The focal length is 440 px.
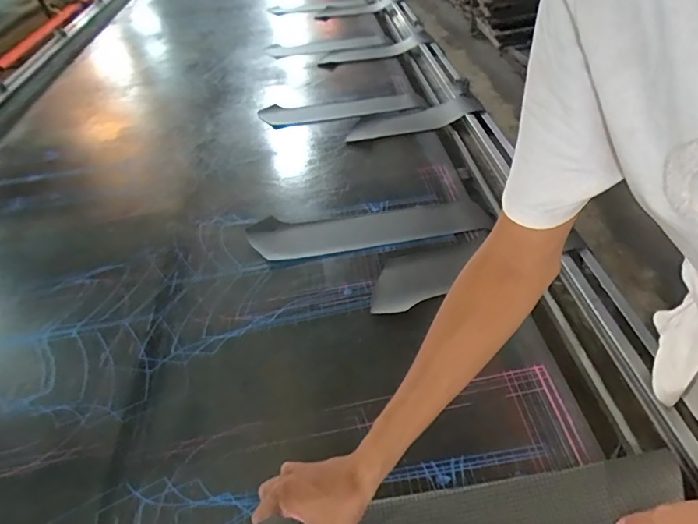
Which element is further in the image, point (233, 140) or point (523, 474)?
point (233, 140)

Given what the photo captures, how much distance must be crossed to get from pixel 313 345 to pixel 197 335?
174 millimetres

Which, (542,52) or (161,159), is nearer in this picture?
(542,52)

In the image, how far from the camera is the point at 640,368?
1.643 feet

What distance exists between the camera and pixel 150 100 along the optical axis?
129.1cm

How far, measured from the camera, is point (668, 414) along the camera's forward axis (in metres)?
0.448

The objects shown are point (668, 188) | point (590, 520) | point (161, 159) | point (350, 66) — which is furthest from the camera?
point (350, 66)

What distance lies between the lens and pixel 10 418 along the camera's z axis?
607 millimetres

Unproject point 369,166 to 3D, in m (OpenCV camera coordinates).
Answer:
(0.047, -0.203, 0.939)

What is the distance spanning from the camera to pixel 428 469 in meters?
0.479

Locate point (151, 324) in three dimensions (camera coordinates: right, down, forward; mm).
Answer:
(-288, 93, 686)

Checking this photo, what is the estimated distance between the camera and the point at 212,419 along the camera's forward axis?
1.847ft

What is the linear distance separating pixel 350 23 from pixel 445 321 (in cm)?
182.8

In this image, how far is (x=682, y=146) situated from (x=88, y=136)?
1310 millimetres

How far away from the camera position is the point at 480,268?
409mm

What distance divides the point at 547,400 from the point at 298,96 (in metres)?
1.098

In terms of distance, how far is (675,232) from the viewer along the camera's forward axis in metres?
0.300

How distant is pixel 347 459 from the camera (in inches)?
16.78

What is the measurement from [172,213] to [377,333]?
0.518 meters

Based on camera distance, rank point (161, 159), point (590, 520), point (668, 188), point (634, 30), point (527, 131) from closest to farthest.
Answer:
point (634, 30)
point (668, 188)
point (527, 131)
point (590, 520)
point (161, 159)

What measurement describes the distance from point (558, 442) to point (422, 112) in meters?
0.857

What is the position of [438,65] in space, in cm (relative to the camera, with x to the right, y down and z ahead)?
(27.0, -58.9, 130.2)

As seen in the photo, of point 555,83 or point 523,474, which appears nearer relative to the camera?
point 555,83
